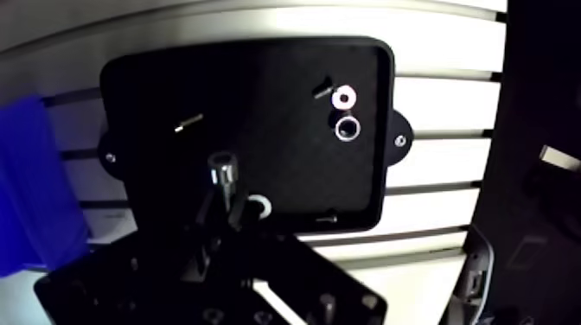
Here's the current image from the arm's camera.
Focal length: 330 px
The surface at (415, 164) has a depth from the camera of 25.8 cm.
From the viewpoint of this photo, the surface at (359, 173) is 25.5 cm away.
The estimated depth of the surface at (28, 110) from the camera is 19.8 cm.
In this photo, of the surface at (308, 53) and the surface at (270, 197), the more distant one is the surface at (270, 197).
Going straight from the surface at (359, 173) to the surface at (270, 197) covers 7.2 cm.
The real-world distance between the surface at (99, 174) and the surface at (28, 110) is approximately 8.4 cm.
